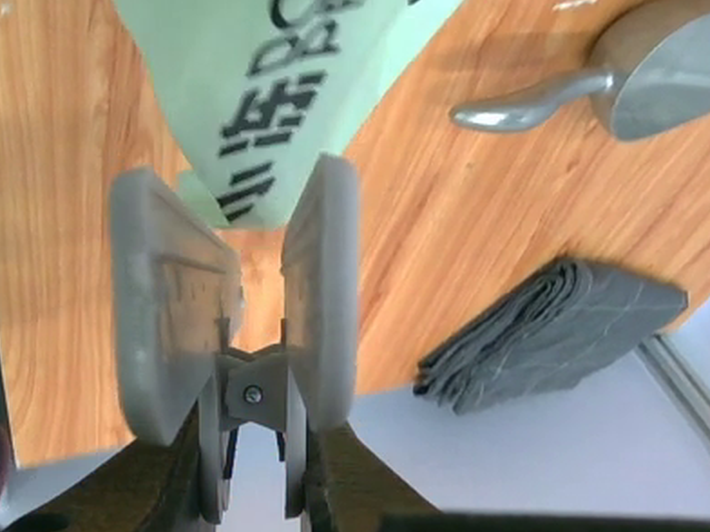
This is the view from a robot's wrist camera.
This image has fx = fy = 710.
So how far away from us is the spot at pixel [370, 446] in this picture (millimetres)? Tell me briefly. The depth of the spot at pixel [370, 446] is 660 mm.
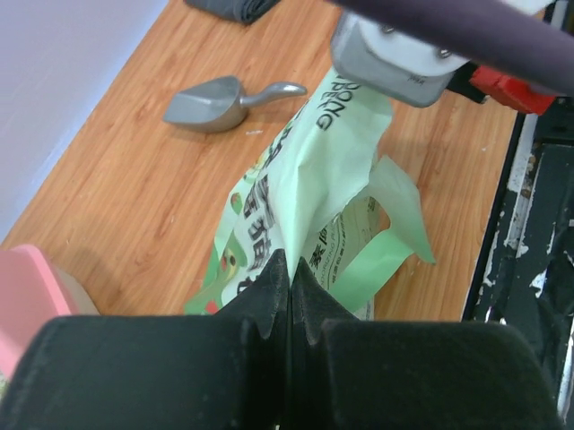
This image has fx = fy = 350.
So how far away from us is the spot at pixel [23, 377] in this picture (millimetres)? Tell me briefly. The depth of the spot at pixel [23, 377] is 31 mm.
